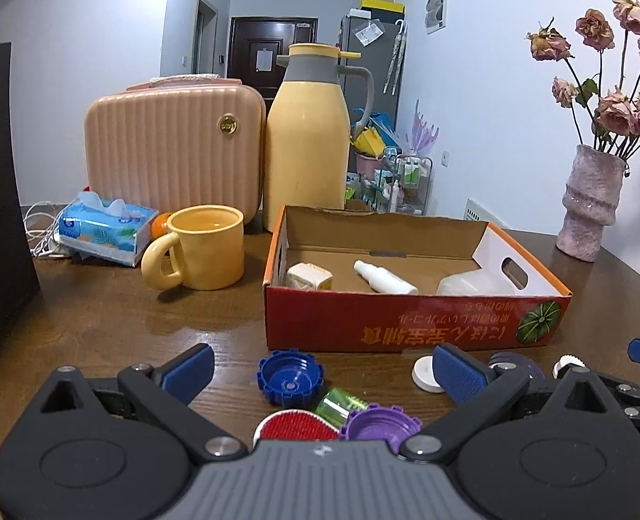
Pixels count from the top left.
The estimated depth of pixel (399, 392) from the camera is 27.7 centimeters.
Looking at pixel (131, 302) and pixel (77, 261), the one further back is pixel (77, 261).
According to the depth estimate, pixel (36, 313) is 30.9 centimeters from the camera.
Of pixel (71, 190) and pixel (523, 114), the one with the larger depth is pixel (71, 190).
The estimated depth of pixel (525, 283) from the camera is 39.3 centimeters.
